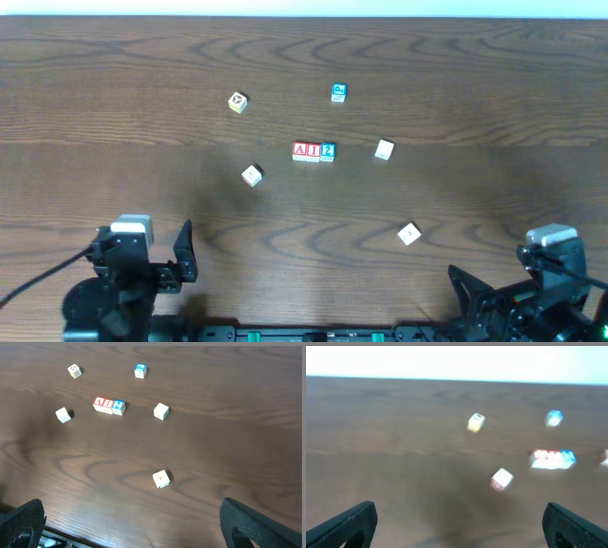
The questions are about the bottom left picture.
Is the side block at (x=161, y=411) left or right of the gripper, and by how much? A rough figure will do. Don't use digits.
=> Right eighty-five millimetres.
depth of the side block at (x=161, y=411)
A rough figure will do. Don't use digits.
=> Four hundred ninety-one millimetres.
